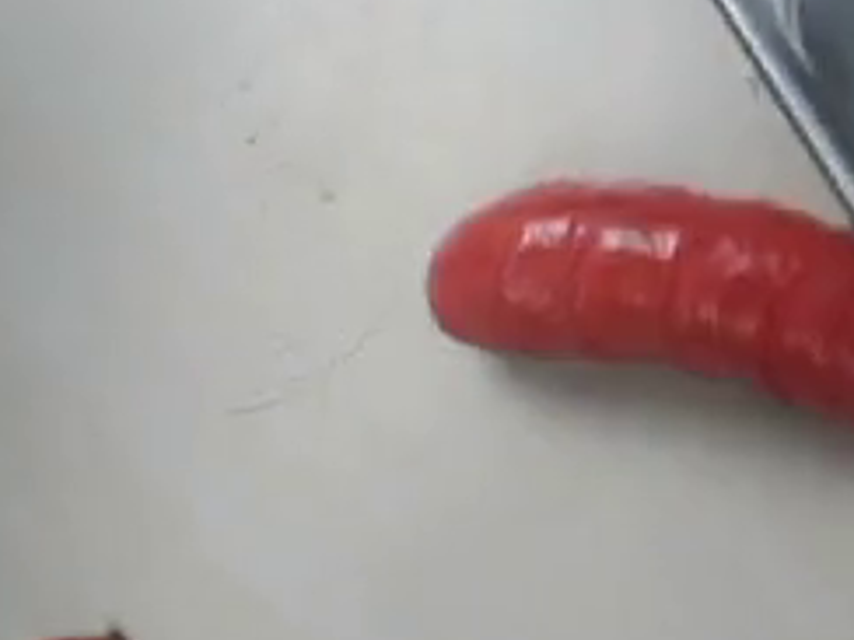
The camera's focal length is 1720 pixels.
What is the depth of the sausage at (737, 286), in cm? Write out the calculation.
True size ≈ 2.7 cm
Endpoints: (716, 377), (758, 200)
Size in pixels = √((758 − 716)² + (377 − 200)²) = 182 px
Depth = focal length × true size / size in pixels = 1720 × 2.7 / 182 = 25.5 cm
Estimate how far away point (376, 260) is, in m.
0.303
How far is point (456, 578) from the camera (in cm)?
28.6
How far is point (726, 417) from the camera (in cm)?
27.5
